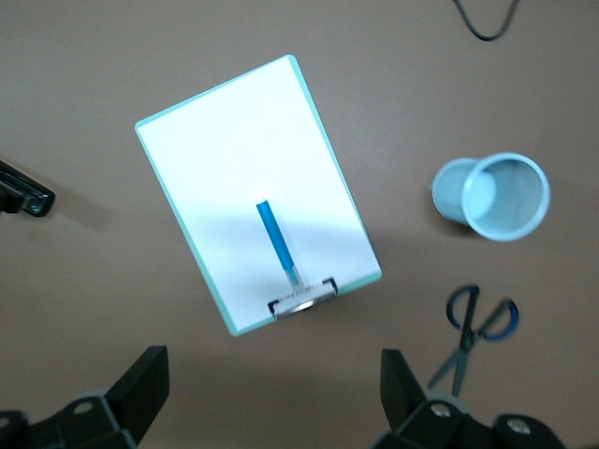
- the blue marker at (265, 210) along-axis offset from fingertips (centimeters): 30.3
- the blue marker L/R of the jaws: left
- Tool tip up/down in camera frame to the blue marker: up
